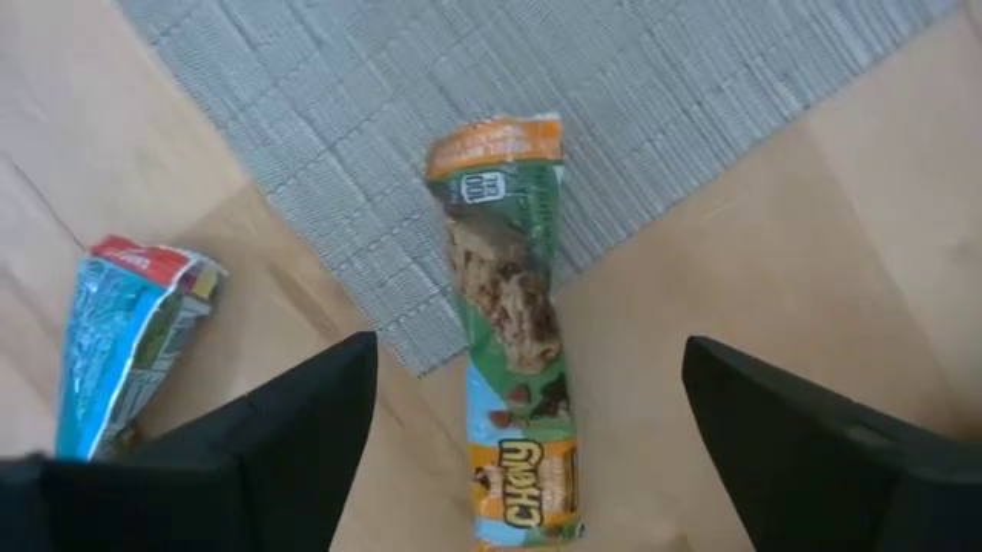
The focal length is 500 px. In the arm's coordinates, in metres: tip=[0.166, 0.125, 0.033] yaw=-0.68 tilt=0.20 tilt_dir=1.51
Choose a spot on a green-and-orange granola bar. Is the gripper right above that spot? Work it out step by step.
Green-and-orange granola bar: pixel (507, 307)
Going straight down, the gripper lands at: (538, 334)
Gap right in the picture ≈ -0.008 m
Gap up in the picture ≈ 0.008 m
Picture right, in the arm's axes = (cos(yaw), sin(yaw)) = (cos(-0.68), sin(-0.68)) = (0.778, -0.629)
Picture up, in the arm's axes = (-sin(yaw), cos(yaw)) = (0.629, 0.778)
Move = gap right * picture right + gap up * picture up = -0.008 * (0.778, -0.629) + 0.008 * (0.629, 0.778) = (-0.001, 0.011) m
New position = tip + move = (0.166, 0.125) + (-0.001, 0.011) = (0.165, 0.136) m
Distance to move = sqrt((-0.001)^2 + 0.011^2) = 0.011 m
Lined up (within 0.02 m)? 0.011 < 0.02, so yes
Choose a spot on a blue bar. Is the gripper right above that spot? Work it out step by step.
Blue bar: pixel (125, 345)
Going straight down, the gripper lands at: (538, 334)
Gap right in the picture ≈ -0.112 m
Gap up in the picture ≈ -0.006 m
Picture right, in the arm's axes = (cos(yaw), sin(yaw)) = (cos(-0.68), sin(-0.68)) = (0.778, -0.629)
Picture up, in the arm's axes = (-sin(yaw), cos(yaw)) = (0.629, 0.778)
Move = gap right * picture right + gap up * picture up = -0.112 * (0.778, -0.629) + (-0.006) * (0.629, 0.778) = (-0.091, 0.066) m
New position = tip + move = (0.166, 0.125) + (-0.091, 0.066) = (0.075, 0.191) m
Distance to move = sqrt((-0.091)^2 + 0.066^2) = 0.112 m
Lined up (within 0.02 m)? 0.112 >= 0.02, so no
